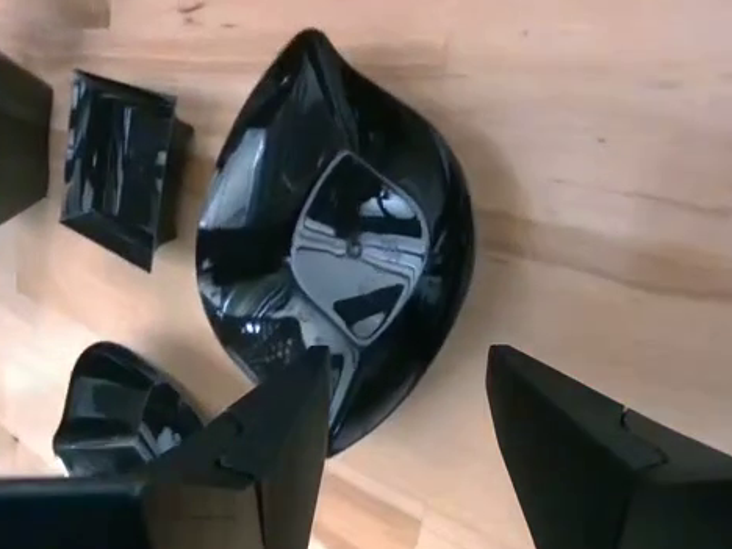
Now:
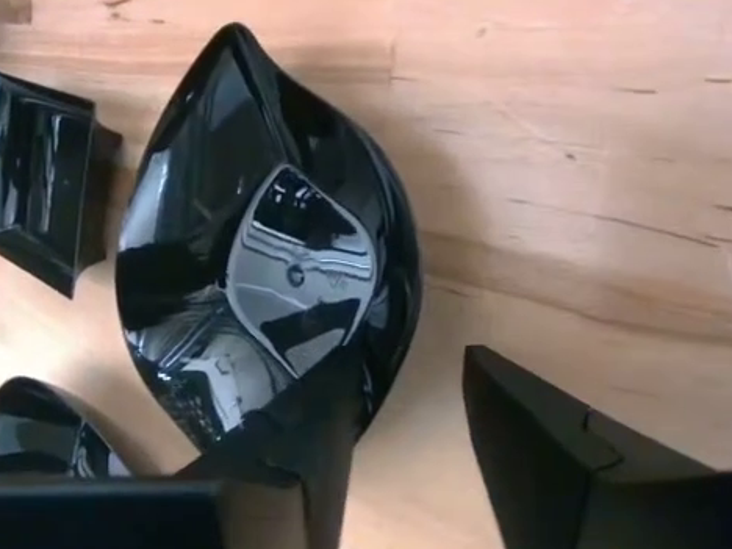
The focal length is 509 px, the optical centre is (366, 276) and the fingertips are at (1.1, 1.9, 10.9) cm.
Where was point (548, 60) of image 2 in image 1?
[583, 58]
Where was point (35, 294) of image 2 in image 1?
[112, 271]
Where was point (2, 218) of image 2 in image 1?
[80, 202]
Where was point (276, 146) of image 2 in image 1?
[342, 139]
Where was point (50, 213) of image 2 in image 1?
[121, 199]
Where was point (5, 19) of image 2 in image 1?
[85, 25]
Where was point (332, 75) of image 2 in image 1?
[394, 73]
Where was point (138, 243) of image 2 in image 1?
[217, 223]
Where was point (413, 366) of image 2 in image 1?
[461, 329]
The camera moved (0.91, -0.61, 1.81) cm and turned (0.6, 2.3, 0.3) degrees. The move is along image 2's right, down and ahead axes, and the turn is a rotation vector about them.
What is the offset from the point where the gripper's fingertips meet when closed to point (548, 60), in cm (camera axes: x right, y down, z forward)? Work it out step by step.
Match in image 1: (583, 58)
Lens distortion: small, but the point shifts too little to triangulate reliably
Estimated depth ≈ 9.7 cm
Right of the camera = (x − centre x) × depth / focal length = (548 − 366) × 9.7 / 509 = 3.5 cm
Down from the camera = (y − centre y) × depth / focal length = (60 − 276) × 9.7 / 509 = -4.1 cm
From the fingertips = (right, down, depth) − fingertips = (3.5, -4.1, 9.7) − (1.1, 1.9, 10.9) = (2.4, -6.0, -1.2) cm
Between the fingers? no
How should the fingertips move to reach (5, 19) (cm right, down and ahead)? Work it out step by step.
Match in image 1: (85, 25)
Lens distortion: small
Corrected for the turn = (85, 25) rotated by (-0.6, -2.3, -0.3) degrees = (58, 27)
Disparity in x = 58 − 5 = 53 px
Pixels from centre = 58 − 366 = -308 px
Depth = (focal length × move right − pixels from centre × move ahead) / disparity = (509 × 0.91 − (-308) × 1.81) / 53 = (463.19 − (-557.48)) / 53 = 1020.67 / 53 = 19.3 cm
Right of the camera ≈ -14.0 cm
Down from the camera ≈ -9.9 cm
From the fingertips = (right, down, depth) − fingertips = (-14.0, -9.9, 19.3) − (1.1, 1.9, 10.9) = (-15.1, -11.8, 8.4) cm
Between the fingers? no
